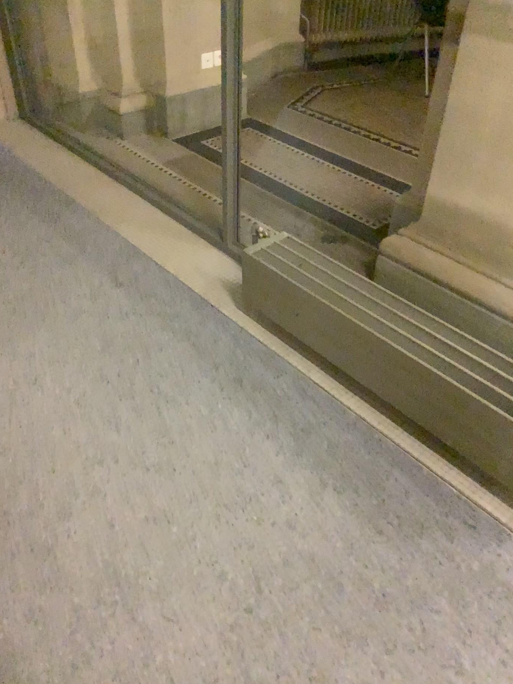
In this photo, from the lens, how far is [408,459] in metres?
1.68

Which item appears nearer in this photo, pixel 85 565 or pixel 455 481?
pixel 85 565

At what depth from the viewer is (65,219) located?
2.72 metres

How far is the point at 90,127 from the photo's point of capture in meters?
3.52

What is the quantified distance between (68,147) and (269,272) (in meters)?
2.10

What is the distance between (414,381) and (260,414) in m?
0.47

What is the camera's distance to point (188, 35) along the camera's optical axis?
3.27 m

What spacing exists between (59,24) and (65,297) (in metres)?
2.02

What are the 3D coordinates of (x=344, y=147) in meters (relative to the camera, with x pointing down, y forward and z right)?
(-1.17, 3.52, 0.53)

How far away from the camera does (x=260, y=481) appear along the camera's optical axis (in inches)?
63.7

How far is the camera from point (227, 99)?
2125 millimetres

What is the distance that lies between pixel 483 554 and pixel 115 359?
1238 millimetres

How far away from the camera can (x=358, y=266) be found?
8.25 ft

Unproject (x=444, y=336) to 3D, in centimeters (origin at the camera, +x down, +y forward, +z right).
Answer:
(-1, 167, 53)

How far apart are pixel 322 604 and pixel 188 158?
2606 mm

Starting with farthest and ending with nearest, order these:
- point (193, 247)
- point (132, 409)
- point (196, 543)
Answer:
point (193, 247) → point (132, 409) → point (196, 543)

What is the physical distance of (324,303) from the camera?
1.78 m

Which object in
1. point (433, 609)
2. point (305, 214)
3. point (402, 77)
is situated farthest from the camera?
point (402, 77)

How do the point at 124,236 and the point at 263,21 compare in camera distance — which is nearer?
the point at 124,236

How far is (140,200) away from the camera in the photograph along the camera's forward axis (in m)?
2.89

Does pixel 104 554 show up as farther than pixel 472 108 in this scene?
No

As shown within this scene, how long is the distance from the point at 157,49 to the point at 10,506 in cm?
273

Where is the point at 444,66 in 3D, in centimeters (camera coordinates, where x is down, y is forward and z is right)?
(-95, 203, 65)
